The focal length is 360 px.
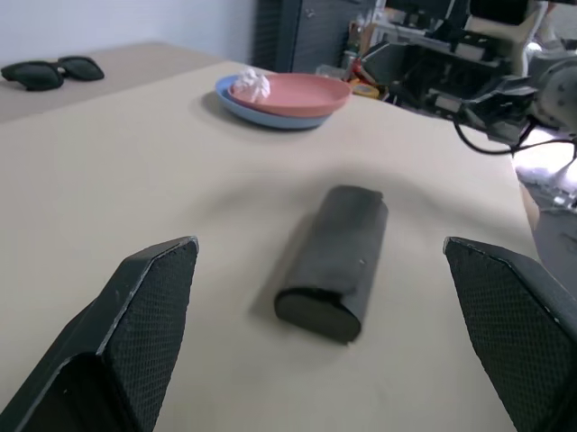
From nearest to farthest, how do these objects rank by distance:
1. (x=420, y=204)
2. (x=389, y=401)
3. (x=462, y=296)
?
1. (x=462, y=296)
2. (x=389, y=401)
3. (x=420, y=204)

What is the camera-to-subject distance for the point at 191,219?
310 mm

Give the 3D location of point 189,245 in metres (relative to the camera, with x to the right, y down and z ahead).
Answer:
(-0.027, 0.008, 0.097)

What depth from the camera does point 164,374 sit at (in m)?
0.076

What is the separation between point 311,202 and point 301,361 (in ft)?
0.602

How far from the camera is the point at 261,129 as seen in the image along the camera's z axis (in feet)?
1.647

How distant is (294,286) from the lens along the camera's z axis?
9.12 inches

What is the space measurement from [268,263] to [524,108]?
0.836ft

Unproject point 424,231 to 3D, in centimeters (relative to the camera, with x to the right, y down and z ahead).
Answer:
(13.6, 1.4, 35.5)

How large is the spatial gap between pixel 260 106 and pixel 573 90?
0.344 meters

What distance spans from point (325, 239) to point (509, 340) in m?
0.211

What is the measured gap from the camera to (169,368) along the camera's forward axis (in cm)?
7.9

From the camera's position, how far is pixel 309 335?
9.09 inches

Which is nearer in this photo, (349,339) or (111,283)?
(111,283)

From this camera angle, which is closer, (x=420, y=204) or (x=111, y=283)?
(x=111, y=283)

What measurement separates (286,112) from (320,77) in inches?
7.23

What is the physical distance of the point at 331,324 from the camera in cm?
22.4

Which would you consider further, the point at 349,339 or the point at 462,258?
the point at 349,339

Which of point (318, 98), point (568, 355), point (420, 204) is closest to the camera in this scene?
point (568, 355)

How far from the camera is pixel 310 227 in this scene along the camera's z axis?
304mm

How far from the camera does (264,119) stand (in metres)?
0.498

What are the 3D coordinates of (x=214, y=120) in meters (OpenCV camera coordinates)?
(-0.105, -0.138, 0.503)

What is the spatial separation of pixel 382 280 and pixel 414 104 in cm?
14.2
